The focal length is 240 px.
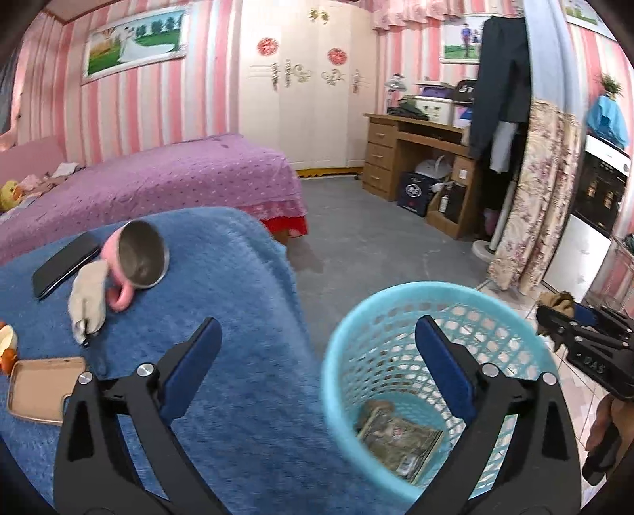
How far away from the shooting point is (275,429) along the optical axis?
0.13 meters

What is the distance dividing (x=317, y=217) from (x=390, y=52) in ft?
7.34

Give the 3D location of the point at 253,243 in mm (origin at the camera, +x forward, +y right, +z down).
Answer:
(379, -100, -13)

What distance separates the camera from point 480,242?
4.552ft

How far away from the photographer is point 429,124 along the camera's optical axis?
4.744 feet

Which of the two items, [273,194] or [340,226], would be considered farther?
[340,226]

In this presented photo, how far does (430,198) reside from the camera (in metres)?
1.68

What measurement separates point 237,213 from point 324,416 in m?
0.38

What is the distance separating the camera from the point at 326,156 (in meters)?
2.54

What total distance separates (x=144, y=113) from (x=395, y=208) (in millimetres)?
2814

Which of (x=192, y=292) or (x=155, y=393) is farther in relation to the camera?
(x=192, y=292)

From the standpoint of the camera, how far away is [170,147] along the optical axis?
156.4cm

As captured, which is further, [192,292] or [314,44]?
[314,44]

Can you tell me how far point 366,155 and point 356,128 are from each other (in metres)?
0.62

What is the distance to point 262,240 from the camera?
417 millimetres

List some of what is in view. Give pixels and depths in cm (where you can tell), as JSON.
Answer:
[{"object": "tan phone case", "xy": [40, 390]}, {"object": "round light-blue plastic lattice basket", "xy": [396, 305], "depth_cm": 26.3}, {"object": "black tablet", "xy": [63, 264]}, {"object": "flat printed paper packet", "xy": [400, 438], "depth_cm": 27.0}, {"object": "blue knitted blanket-covered table", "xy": [238, 277], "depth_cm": 26.3}, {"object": "grey cloth", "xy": [87, 301]}]

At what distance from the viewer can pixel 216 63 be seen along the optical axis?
196.8cm

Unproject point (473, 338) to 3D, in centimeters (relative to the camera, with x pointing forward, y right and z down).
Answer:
(26.0, 20.6, 11.4)
